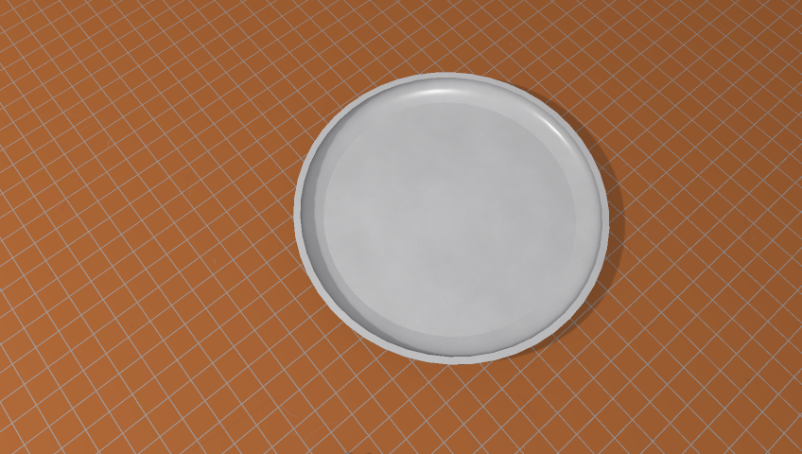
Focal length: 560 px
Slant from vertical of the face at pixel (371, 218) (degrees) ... 90 degrees
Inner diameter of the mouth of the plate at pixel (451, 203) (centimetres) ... 19.3 centimeters
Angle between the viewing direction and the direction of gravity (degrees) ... 21 degrees
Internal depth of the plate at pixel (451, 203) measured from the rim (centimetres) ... 1.1 centimeters
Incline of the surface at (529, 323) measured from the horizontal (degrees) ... 23 degrees
